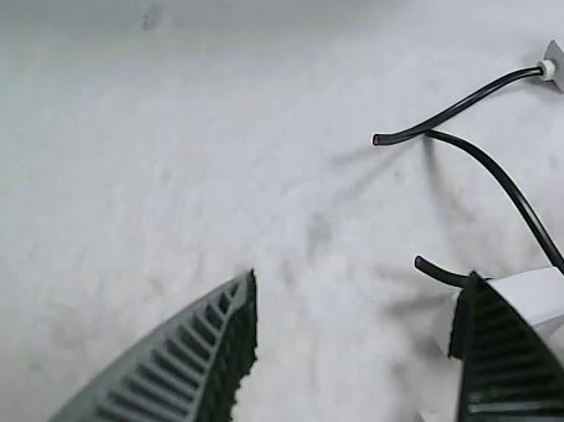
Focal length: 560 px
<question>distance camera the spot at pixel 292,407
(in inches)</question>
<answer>7.8</answer>
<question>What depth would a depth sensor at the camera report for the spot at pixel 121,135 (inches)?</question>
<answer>10.2</answer>
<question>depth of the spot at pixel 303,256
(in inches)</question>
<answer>8.9</answer>
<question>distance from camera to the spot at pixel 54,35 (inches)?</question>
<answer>11.6</answer>
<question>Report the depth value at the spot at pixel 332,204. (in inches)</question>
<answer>9.3</answer>
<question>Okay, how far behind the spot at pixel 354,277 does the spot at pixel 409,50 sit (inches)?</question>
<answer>2.3</answer>
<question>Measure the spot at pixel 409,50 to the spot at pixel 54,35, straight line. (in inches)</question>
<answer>7.3</answer>
